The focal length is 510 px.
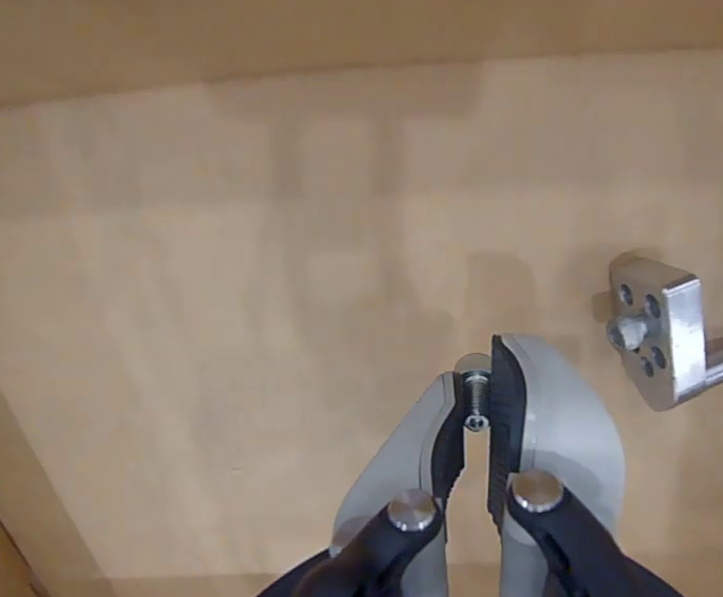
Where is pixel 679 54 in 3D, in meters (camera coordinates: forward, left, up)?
(0.114, -0.076, 0.059)

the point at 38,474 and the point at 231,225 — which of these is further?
the point at 38,474

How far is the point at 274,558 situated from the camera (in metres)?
0.187

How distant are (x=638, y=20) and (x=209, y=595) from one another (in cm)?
23.2

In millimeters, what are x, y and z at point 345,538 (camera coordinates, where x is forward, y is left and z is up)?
(85, 2, -41)

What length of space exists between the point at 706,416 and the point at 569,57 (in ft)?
0.378

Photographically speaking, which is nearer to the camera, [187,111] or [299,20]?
[299,20]

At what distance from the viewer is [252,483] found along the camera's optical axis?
176mm

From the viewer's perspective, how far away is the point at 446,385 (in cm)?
11.6

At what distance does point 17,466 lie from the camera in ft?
0.619

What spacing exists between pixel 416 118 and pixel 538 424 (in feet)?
0.263

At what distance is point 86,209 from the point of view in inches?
5.95

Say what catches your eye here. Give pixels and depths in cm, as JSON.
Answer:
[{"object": "box", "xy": [143, 311], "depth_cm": 15.9}, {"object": "small screw", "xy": [476, 395], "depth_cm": 11.9}]

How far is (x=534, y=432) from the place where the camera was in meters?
0.094

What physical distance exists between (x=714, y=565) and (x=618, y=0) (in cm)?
19.3

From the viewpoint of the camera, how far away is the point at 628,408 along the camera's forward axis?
14.5 centimetres

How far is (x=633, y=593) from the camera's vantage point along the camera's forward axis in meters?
0.061

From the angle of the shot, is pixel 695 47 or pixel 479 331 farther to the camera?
pixel 479 331
